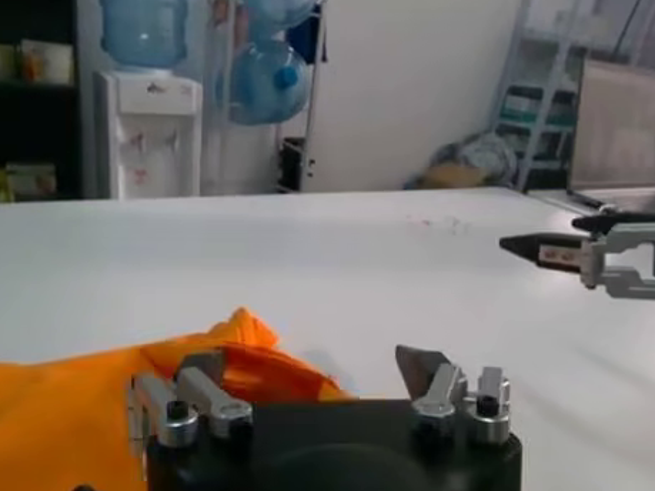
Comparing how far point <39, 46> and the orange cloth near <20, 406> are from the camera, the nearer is the orange cloth near <20, 406>.
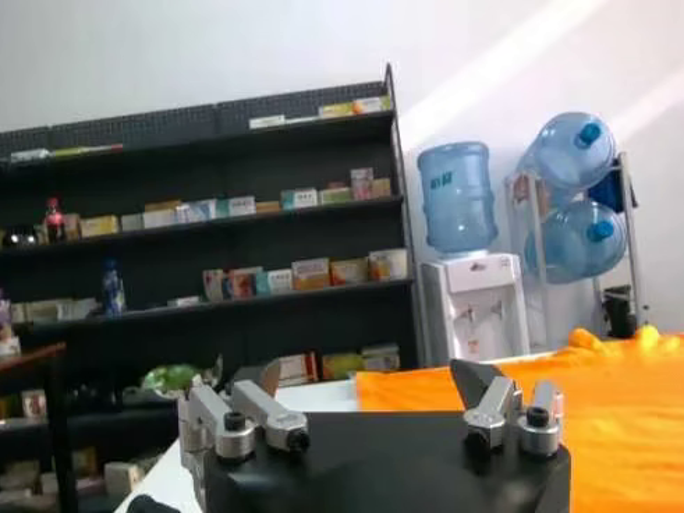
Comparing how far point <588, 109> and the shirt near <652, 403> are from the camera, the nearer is the shirt near <652, 403>.
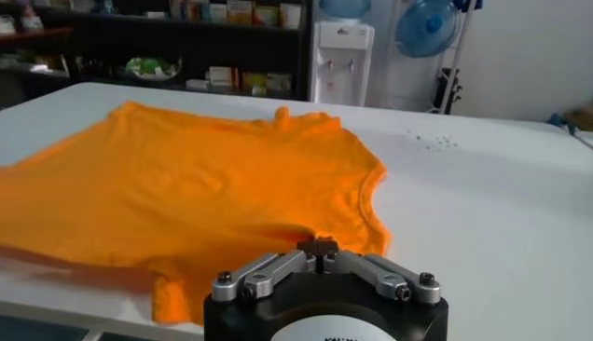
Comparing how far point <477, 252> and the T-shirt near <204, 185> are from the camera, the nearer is point <477, 252>.
